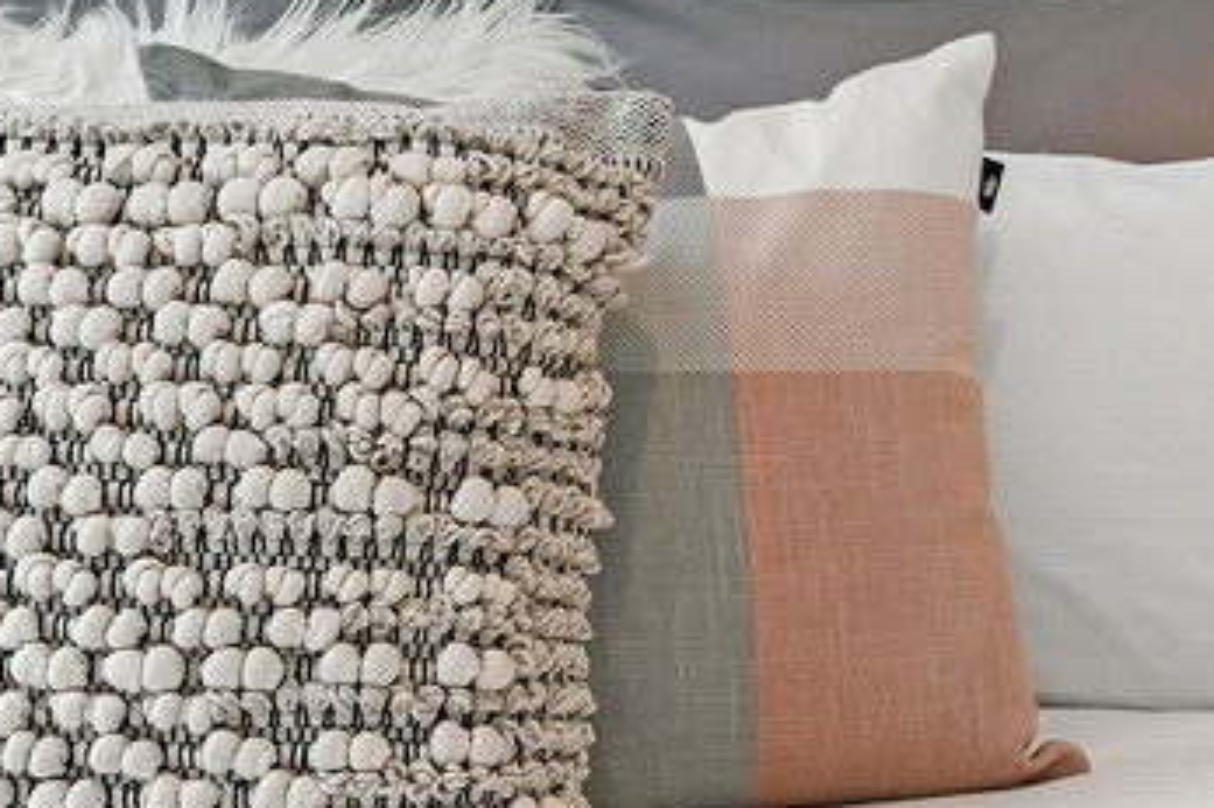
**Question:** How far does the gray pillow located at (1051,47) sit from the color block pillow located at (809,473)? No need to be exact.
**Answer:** Around 0.6 m.

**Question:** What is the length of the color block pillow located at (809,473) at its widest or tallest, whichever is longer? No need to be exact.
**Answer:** Around 0.4 m.

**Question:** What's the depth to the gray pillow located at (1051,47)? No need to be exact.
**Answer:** Around 2.8 m.

